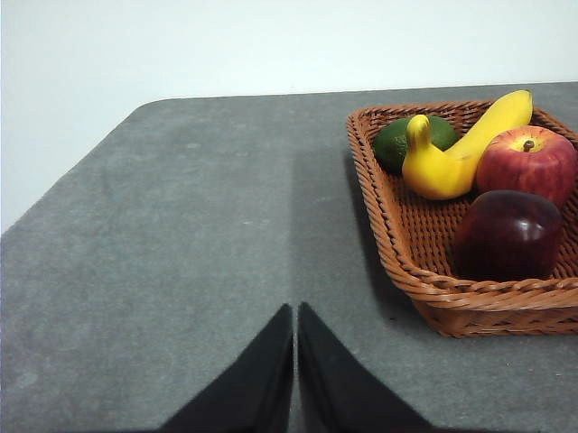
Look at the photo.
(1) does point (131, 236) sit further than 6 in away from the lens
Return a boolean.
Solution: True
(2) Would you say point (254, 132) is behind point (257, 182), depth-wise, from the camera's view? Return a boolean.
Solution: True
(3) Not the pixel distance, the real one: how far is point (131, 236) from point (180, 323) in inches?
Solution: Roughly 4.9 in.
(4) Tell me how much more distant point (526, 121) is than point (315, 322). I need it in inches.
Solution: Roughly 10.8 in.
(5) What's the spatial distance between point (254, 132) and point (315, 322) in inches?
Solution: Roughly 19.3 in.
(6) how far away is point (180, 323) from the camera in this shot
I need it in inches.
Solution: Roughly 10.9 in.
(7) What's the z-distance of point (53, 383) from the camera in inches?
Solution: Roughly 9.5 in.
